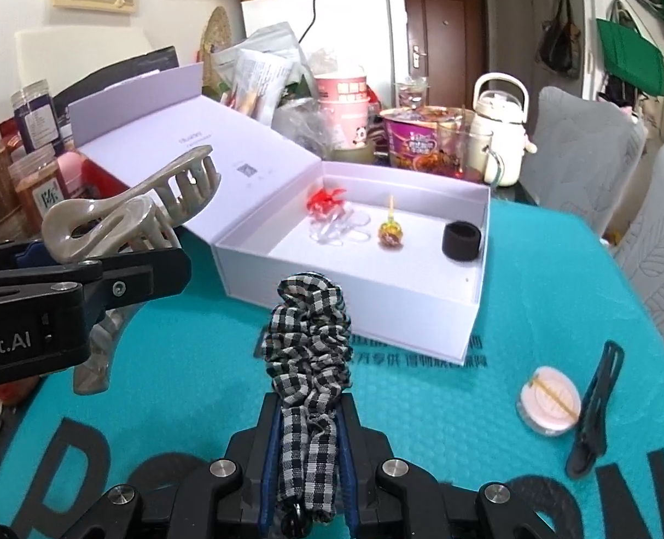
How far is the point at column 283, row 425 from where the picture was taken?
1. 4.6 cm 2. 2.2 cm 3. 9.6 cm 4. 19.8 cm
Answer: 3. 9.6 cm
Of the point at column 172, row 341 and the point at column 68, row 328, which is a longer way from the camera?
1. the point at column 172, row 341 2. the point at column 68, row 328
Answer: 1. the point at column 172, row 341
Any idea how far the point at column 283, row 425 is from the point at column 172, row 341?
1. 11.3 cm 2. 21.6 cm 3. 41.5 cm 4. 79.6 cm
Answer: 2. 21.6 cm
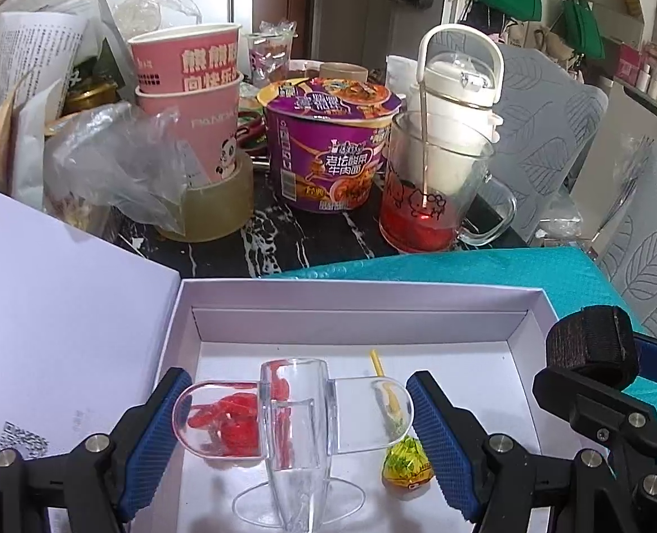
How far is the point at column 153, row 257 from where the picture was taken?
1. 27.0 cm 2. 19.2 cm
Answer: 1. 27.0 cm
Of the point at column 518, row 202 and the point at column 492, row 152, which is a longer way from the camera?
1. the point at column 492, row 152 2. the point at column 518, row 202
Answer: 2. the point at column 518, row 202
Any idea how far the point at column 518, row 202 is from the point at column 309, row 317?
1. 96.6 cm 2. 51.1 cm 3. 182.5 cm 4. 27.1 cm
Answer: 2. 51.1 cm
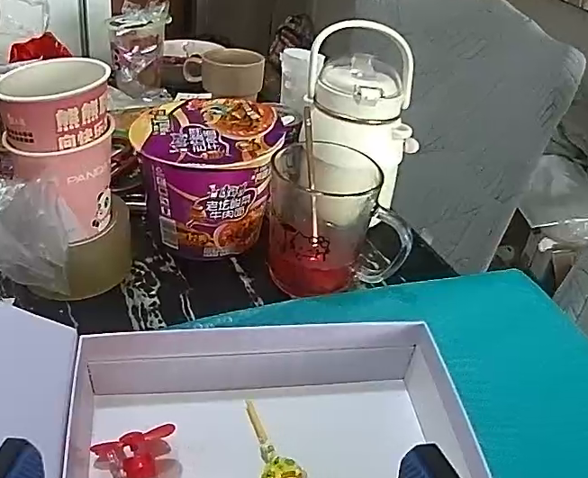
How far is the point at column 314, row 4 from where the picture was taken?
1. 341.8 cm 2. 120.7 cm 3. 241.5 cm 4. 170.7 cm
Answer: 3. 241.5 cm
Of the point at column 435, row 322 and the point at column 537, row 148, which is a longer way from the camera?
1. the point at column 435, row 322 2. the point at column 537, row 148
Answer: 2. the point at column 537, row 148
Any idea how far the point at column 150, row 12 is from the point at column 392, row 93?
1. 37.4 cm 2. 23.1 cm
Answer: 1. 37.4 cm
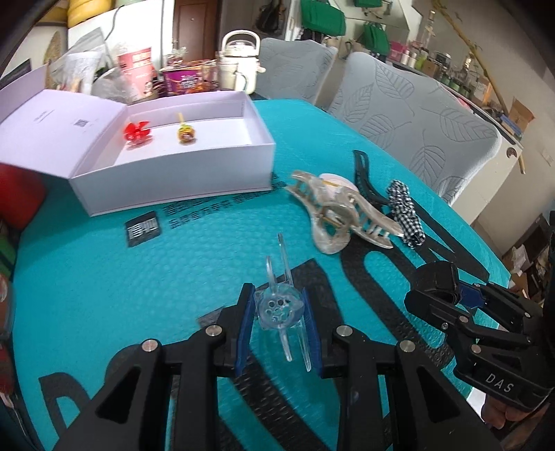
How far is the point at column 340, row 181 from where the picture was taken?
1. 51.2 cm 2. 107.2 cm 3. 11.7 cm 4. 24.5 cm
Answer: 4. 24.5 cm
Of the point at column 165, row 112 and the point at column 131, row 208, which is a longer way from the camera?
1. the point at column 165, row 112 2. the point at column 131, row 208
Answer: 1. the point at column 165, row 112
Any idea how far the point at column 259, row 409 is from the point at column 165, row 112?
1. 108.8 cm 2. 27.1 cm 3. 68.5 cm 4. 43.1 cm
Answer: 4. 43.1 cm
